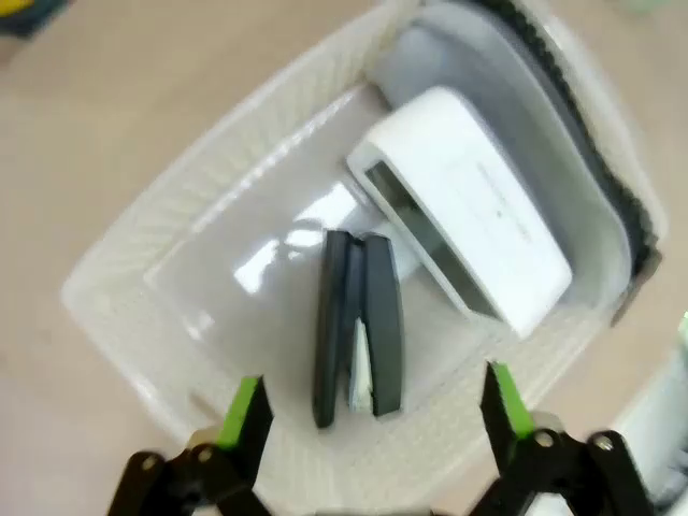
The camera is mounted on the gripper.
<question>What's the length of the vector from the surface at (101, 446) to the surface at (11, 260)? Roughly is fine.</question>
<answer>roughly 15 cm</answer>
<question>What's the length of the vector from the surface at (624, 327) to the surface at (331, 134)? Roughly is fine.</question>
<answer>roughly 30 cm</answer>
<question>What's the length of the vector from the surface at (316, 70) to the surface at (155, 86)? Roughly is fine.</question>
<answer>roughly 12 cm</answer>
<question>Which is nearer to us in this shot, the surface at (11, 260) or the surface at (316, 70)?</question>
<answer>Closer: the surface at (316, 70)</answer>
<question>How much distance separates the camera from the surface at (331, 134)? Roughly is fine.</question>
<answer>23 cm.</answer>
<question>Tell me if the surface at (624, 327) is nearer to the camera than 43 cm. (Y/N)</question>
<answer>Y.</answer>
<question>I need to know if the surface at (155, 86) is closer than 50 cm to the camera. (Y/N)</question>
<answer>Y.</answer>
<question>Guess how far the surface at (449, 286) is from the lens. Roughly is fine.</question>
<answer>I'd say 23 cm.</answer>
